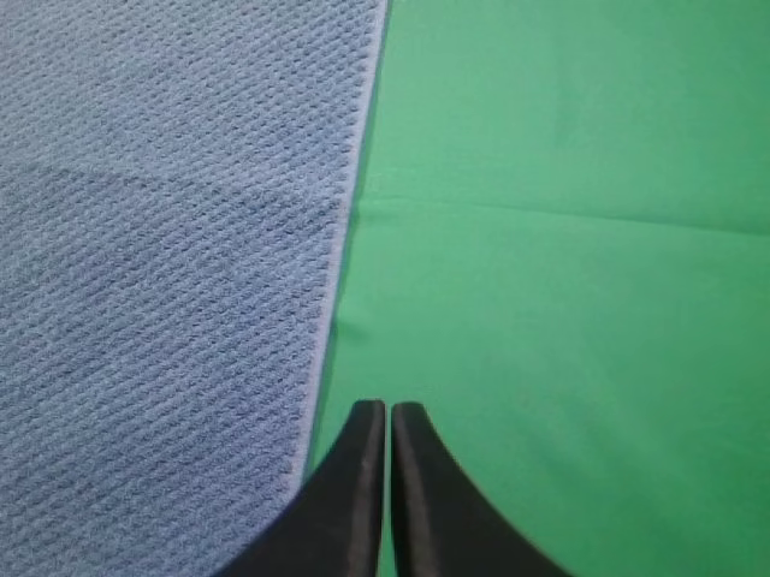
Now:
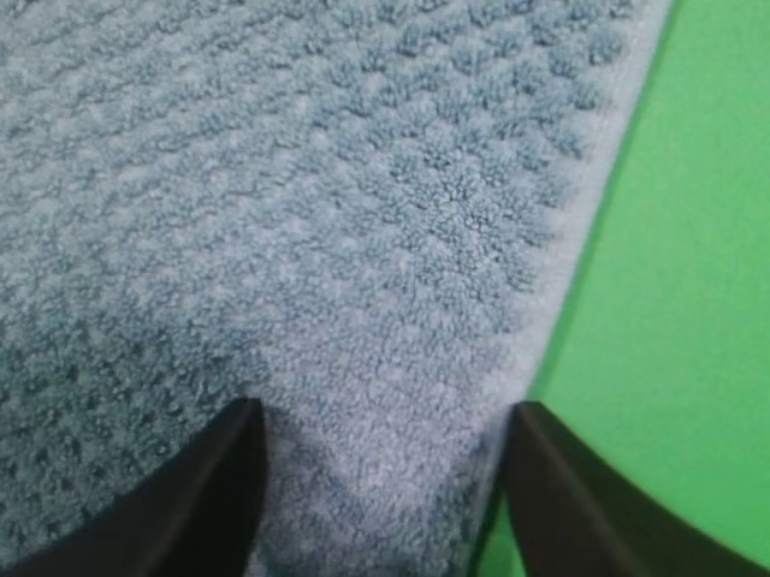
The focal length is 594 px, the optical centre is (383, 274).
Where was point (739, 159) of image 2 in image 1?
[422, 64]
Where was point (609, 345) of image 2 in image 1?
[393, 127]
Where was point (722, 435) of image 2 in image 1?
[438, 147]
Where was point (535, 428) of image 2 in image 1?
on the gripper
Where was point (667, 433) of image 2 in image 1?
[419, 151]
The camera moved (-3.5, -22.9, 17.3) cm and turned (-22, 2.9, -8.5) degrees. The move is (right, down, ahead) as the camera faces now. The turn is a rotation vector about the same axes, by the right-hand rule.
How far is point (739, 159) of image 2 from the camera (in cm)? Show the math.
Same point in image 1: (422, 64)
Lens distortion: small
Without the rotation = (422, 64) rotated by (22, -2.9, 8.5) degrees = (456, -239)
Parallax in y = -239 − 159 = -398 px
Pixels from centre = -239 − 274 = -513 px
Depth = (focal length × move down − pixels from centre × move ahead) ÷ parallax = (594 × (-22.9) − (-513) × 17.3) ÷ (-398) = (-13602.6 − (-8874.9)) ÷ (-398) = -4727.7 ÷ (-398) = 11.9 cm
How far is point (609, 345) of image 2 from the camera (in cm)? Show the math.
Same point in image 1: (393, 127)
Lens distortion: small
Without the rotation = (393, 127) rotated by (22, -2.9, 8.5) degrees = (407, -153)
Parallax in y = -153 − 345 = -498 px
Pixels from centre = -153 − 274 = -427 px
Depth = (focal length × move down − pixels from centre × move ahead) ÷ parallax = (594 × (-22.9) − (-427) × 17.3) ÷ (-498) = (-13602.6 − (-7387.1)) ÷ (-498) = -6215.5 ÷ (-498) = 12.5 cm
